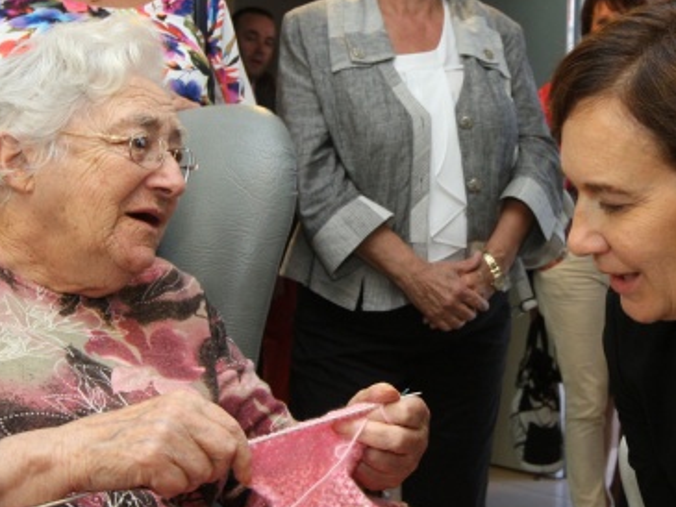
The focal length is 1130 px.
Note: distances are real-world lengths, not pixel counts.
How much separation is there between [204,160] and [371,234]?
1.71ft

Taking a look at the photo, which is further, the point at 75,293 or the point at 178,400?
the point at 75,293

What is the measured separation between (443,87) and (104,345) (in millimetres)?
1016

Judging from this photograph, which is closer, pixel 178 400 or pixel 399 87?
pixel 178 400

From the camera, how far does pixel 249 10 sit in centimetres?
478

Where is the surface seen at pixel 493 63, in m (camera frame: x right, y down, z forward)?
(0.31, -0.38, 2.22)

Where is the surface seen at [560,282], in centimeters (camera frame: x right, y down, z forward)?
(62, 8, 311)

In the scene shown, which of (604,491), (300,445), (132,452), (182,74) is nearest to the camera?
(132,452)

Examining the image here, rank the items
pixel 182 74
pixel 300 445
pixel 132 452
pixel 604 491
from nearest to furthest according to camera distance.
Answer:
pixel 132 452 → pixel 300 445 → pixel 182 74 → pixel 604 491

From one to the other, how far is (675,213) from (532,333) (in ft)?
7.92

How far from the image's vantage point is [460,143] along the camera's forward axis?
2.15m

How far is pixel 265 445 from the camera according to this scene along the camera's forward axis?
4.12 feet

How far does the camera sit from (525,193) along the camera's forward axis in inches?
85.5

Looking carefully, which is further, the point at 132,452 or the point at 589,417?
the point at 589,417

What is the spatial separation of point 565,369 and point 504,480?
3.64ft

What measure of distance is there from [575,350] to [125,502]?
205 centimetres

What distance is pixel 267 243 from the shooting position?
1602mm

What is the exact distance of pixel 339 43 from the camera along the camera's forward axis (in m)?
2.16

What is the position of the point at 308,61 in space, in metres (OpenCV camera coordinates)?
(-0.06, -0.37, 2.18)

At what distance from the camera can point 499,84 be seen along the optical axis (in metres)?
2.23

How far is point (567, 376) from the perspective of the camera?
10.4 ft

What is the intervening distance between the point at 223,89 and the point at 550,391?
6.19 ft

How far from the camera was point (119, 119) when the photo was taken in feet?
4.53
